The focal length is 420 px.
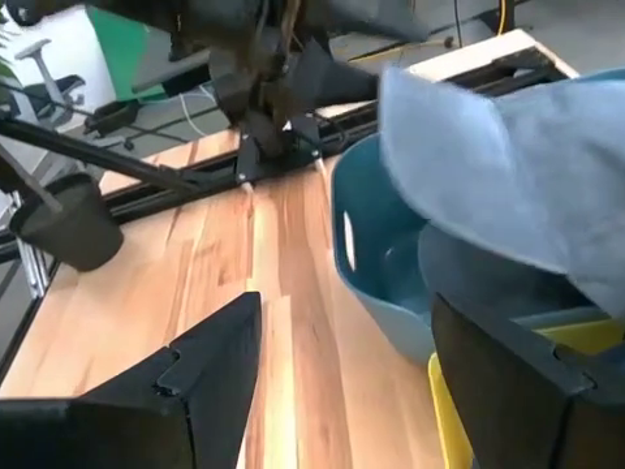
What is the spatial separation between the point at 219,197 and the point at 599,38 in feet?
8.047

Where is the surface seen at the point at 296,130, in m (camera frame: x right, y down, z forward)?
(-0.023, -0.146, 0.595)

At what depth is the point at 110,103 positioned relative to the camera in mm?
3277

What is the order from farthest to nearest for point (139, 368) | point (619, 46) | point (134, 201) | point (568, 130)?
point (619, 46)
point (134, 201)
point (568, 130)
point (139, 368)

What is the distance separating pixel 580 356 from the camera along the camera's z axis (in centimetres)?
6.9

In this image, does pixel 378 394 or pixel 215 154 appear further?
pixel 215 154

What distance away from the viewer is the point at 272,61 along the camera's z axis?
0.878 ft

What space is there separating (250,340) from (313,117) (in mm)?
579

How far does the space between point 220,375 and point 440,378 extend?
0.235 metres

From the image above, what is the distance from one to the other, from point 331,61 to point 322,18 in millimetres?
64

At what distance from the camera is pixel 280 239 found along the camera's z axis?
0.515 metres

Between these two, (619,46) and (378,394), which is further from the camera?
(619,46)

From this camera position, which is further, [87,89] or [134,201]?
[87,89]

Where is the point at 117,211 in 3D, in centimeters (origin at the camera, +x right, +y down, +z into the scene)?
(-30.4, -3.6, 65.5)

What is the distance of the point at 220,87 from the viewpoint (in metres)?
0.500

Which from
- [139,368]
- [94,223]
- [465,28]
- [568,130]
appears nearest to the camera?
[139,368]

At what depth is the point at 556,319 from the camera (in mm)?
261

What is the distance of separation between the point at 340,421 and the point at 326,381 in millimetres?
38

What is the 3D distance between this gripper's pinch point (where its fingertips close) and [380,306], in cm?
15.0

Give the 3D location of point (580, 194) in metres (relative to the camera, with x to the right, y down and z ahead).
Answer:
(0.147, -0.022, 0.230)

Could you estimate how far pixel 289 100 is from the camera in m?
0.292

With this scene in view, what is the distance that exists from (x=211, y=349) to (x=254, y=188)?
55.0 centimetres

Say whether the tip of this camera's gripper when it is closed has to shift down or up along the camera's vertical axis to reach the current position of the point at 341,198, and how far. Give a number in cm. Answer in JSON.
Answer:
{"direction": "up", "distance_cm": 4.9}

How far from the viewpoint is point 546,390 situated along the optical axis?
6.2 cm

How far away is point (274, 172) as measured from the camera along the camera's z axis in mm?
598

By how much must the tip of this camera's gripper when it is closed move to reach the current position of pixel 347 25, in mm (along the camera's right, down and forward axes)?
(9, -135, 125)

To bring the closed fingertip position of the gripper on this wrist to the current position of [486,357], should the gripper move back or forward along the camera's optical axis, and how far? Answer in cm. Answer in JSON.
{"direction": "back", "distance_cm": 3.0}
